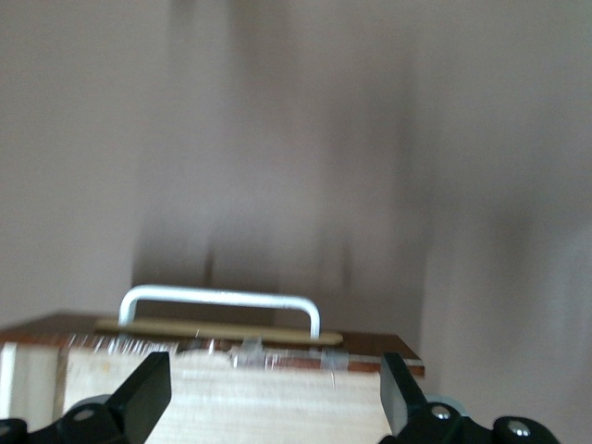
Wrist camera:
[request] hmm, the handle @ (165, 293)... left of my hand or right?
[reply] Left, judging by the image.
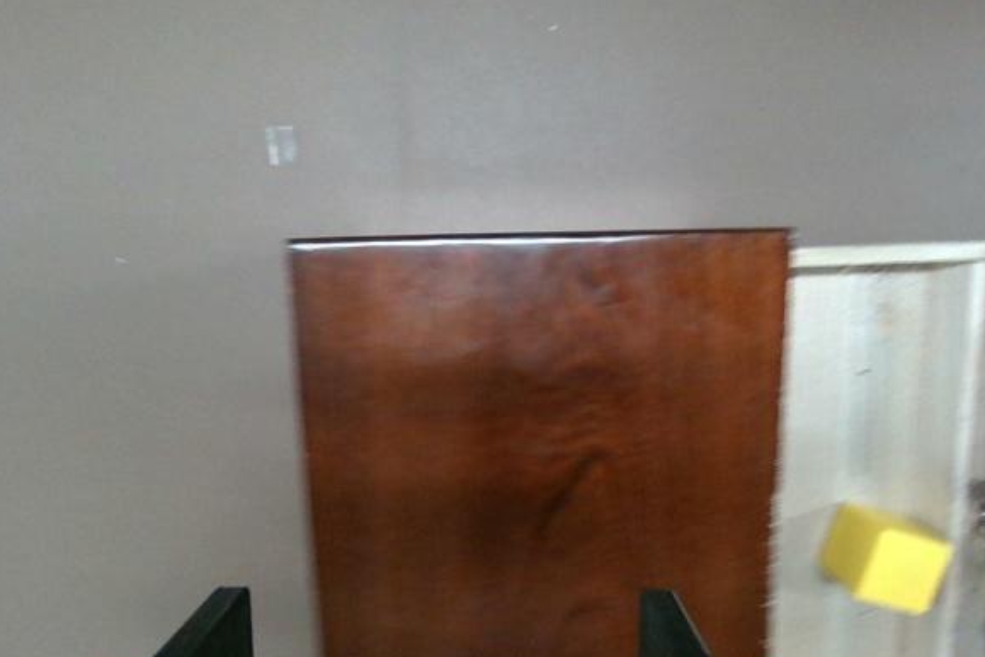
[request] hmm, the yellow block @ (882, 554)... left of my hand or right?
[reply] Right, judging by the image.
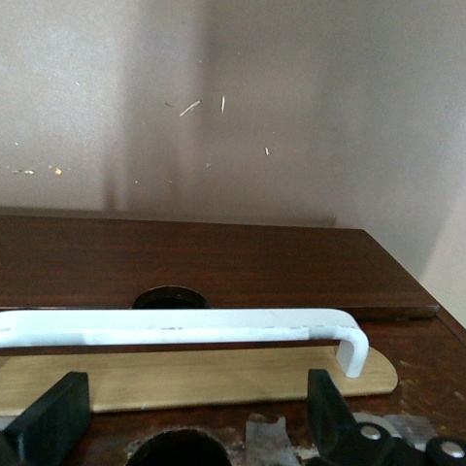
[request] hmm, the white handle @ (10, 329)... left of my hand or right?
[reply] Left, judging by the image.
